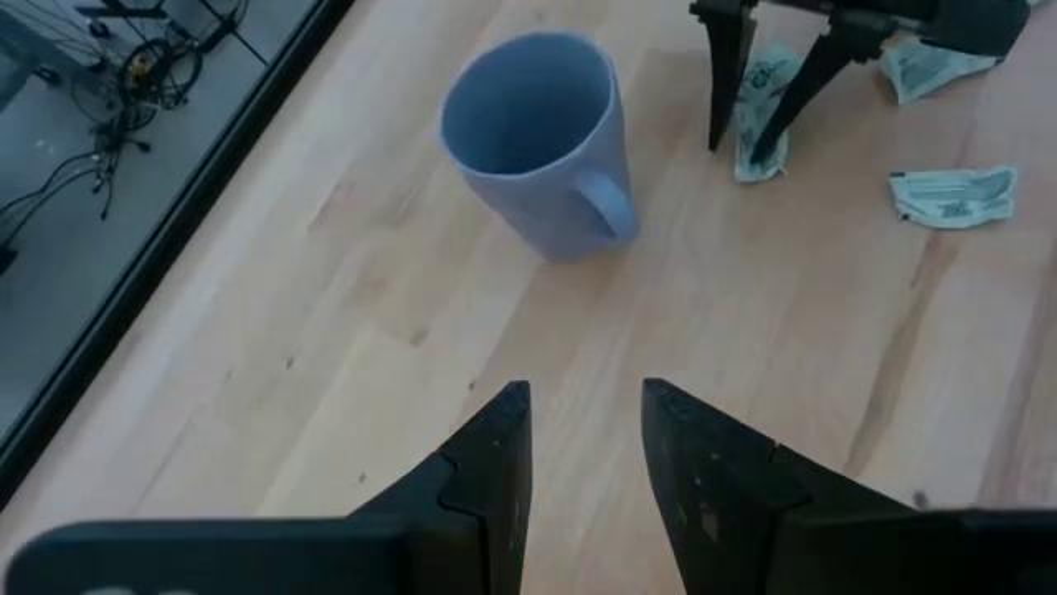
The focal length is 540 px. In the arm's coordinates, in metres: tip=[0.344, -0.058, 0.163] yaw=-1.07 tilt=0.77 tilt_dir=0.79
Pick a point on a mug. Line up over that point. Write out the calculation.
Mug: at (545, 141)
Going straight down, the gripper lands at: (649, 469)
Error right in the picture ≈ -0.042 m
Error up in the picture ≈ 0.181 m
Picture right, in the arm's axes = (cos(yaw), sin(yaw)) = (cos(-1.07), sin(-1.07)) = (0.480, -0.877)
Picture up, in the arm's axes = (-sin(yaw), cos(yaw)) = (0.877, 0.480)
Move = error right · picture right + error up · picture up = -0.042 · (0.480, -0.877) + 0.181 · (0.877, 0.480) = (0.139, 0.124) m
New position = tip + move = (0.344, -0.058) + (0.139, 0.124) = (0.483, 0.066) m
Length of the move = √(0.139² + 0.124²) = 0.186 m
Lined up before the move (within 0.02 m)? 0.186 ≥ 0.02, so no
